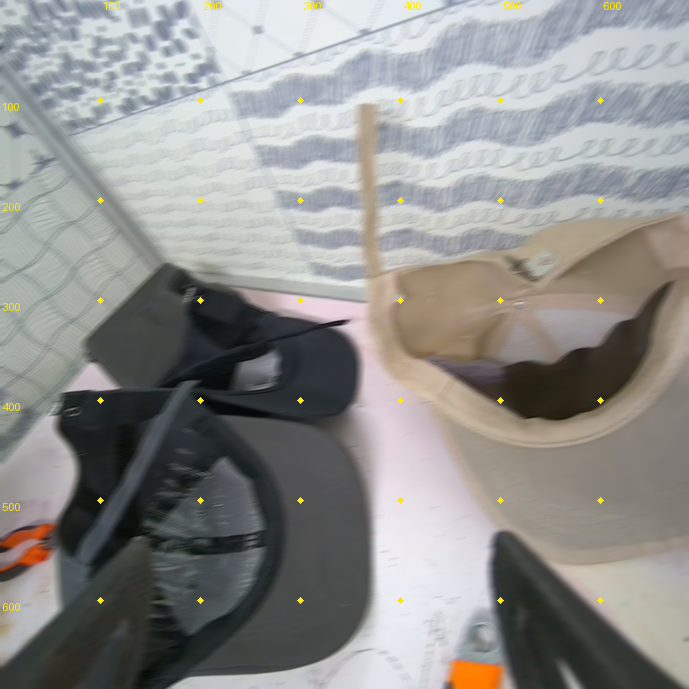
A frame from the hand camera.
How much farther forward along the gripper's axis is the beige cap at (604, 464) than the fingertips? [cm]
13.7
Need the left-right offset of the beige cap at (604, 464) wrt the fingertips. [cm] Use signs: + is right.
+19.4
